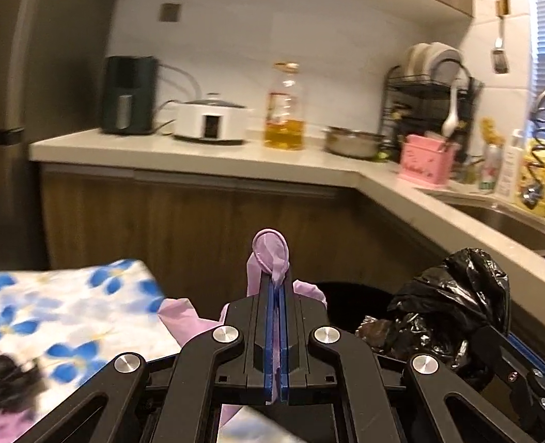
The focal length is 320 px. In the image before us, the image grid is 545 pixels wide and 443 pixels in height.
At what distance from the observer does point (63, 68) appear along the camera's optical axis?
31.62 inches

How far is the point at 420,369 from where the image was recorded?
65mm

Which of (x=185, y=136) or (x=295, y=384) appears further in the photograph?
(x=185, y=136)

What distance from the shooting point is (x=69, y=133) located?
956 millimetres

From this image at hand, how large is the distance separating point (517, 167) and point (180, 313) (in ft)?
3.45

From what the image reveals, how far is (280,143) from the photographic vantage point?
46.38 inches

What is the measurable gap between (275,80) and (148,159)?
617 millimetres

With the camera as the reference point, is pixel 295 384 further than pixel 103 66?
No

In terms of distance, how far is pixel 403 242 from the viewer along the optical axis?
672 millimetres

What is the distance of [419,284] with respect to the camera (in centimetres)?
18.2

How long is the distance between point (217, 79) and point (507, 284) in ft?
4.41

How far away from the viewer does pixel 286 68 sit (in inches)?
43.23

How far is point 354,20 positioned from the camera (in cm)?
124.2

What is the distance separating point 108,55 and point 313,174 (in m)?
1.08

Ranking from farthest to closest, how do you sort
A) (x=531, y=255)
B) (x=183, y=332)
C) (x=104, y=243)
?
1. (x=104, y=243)
2. (x=531, y=255)
3. (x=183, y=332)

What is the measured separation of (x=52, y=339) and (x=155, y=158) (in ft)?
1.92

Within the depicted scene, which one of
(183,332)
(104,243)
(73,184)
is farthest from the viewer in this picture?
(104,243)

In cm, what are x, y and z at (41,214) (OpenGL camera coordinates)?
(-74.7, 0.8, -81.7)

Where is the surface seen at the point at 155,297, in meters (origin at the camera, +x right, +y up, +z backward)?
(-0.181, -0.120, -0.458)

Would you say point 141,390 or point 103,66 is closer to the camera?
point 141,390

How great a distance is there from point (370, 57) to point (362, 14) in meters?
0.23

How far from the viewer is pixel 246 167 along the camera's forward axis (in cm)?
84.1

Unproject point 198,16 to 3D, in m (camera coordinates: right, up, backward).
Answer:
(-0.335, 0.894, -1.148)
